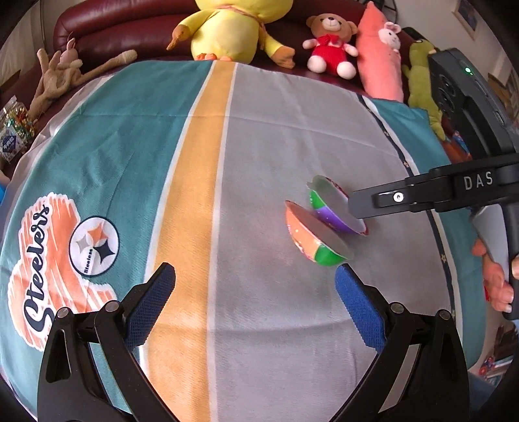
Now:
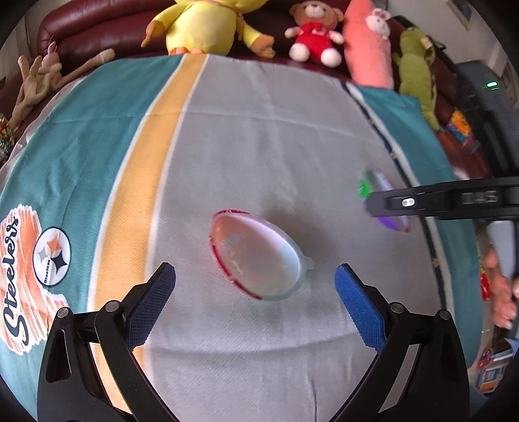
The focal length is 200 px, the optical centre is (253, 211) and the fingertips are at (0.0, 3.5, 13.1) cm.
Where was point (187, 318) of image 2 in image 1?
[252, 299]
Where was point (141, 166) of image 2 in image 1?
[194, 163]
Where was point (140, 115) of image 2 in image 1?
[182, 115]
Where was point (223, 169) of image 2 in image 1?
[272, 170]
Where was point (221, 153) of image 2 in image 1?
[267, 156]
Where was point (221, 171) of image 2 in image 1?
[270, 171]
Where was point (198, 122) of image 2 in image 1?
[242, 126]
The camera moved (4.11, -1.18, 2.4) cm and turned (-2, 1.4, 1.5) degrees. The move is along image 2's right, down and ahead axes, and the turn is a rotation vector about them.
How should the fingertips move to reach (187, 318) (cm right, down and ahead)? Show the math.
In image 1: (252, 299)
Lens distortion: too large to triangulate
Estimated depth ≈ 11.5 cm
Right of the camera ≈ -4.4 cm
Down from the camera ≈ 7.2 cm
From the fingertips = (right, down, depth) − fingertips = (-4.4, 7.2, 11.5) − (0.0, 3.5, 13.1) = (-4.4, 3.7, -1.6) cm
Between the fingers? no
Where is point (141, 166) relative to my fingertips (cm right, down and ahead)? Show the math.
In image 1: (194, 163)
Lens distortion: too large to triangulate
Estimated depth ≈ 16.8 cm
Right of the camera ≈ -10.9 cm
Down from the camera ≈ -4.3 cm
From the fingertips = (right, down, depth) − fingertips = (-10.9, -4.3, 16.8) − (0.0, 3.5, 13.1) = (-10.9, -7.8, 3.7) cm
Between the fingers? no
